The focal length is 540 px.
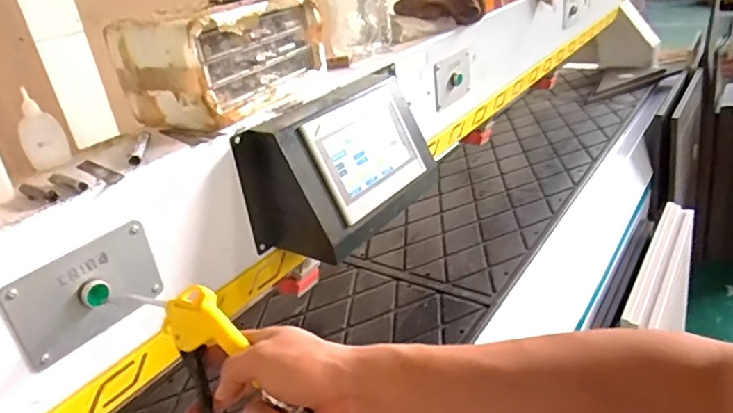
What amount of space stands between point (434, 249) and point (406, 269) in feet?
0.41

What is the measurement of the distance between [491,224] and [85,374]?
966 mm

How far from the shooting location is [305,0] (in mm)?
816

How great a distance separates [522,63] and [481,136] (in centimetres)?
23.9

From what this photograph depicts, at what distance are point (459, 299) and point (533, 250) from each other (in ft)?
0.76

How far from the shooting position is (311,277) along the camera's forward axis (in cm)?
103.0

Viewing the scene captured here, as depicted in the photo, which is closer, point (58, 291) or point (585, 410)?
point (585, 410)

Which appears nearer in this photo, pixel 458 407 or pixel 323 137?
pixel 458 407

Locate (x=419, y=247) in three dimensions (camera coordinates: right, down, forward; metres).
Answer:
(0.126, 0.098, 1.288)

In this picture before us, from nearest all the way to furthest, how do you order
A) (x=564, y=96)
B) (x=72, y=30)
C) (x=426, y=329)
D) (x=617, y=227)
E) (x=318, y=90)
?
(x=318, y=90) → (x=426, y=329) → (x=72, y=30) → (x=617, y=227) → (x=564, y=96)

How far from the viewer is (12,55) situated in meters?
1.53

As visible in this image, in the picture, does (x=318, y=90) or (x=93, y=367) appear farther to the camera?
(x=318, y=90)

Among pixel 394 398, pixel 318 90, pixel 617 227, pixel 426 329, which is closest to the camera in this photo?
pixel 394 398

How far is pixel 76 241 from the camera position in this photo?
0.56 meters

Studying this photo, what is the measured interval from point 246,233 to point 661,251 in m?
1.48

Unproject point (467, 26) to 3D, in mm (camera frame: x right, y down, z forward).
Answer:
(216, -381, 1140)

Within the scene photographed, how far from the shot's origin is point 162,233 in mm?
639

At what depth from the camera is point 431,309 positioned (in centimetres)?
105.6

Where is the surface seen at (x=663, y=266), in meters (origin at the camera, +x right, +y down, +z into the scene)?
(0.956, 0.193, 1.729)

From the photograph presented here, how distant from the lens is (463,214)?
1386 mm

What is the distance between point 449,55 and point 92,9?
1.24 metres

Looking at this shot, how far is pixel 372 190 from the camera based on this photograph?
776 millimetres

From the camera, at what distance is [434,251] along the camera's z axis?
1281 millimetres
